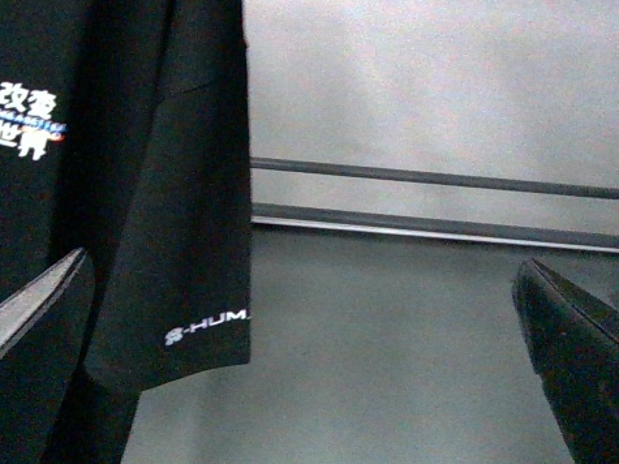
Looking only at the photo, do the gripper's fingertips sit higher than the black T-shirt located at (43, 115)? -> No.
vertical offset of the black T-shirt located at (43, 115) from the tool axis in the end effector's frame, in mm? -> The TCP, moving up or down in the gripper's frame to center on the black T-shirt located at (43, 115), needs to go 58 mm down.
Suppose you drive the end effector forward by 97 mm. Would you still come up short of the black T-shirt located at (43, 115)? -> yes
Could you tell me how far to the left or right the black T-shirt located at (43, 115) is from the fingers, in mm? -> Roughly 134 mm to the left for the black T-shirt located at (43, 115).
